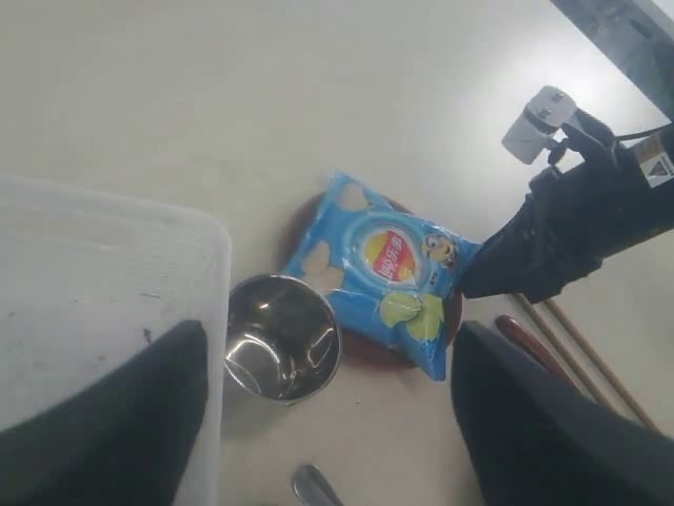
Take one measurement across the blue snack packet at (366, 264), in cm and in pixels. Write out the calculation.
True span ≈ 11.1 cm
Opposite edges: (307, 232), (441, 304)
Apparent span = √((441 - 307)² + (304 - 232)²) = 152 px
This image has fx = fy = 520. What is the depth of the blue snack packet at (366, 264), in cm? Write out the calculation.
Depth = focal length × true span / apparent span = 520 × 11.1 / 152 = 38.0 cm
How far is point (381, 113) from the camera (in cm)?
51.5
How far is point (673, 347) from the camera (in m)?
0.514
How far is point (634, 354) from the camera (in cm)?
48.4
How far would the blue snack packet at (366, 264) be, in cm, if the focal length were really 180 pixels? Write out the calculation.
Depth = focal length × true span / apparent span = 180 × 11.1 / 152 = 13.1 cm
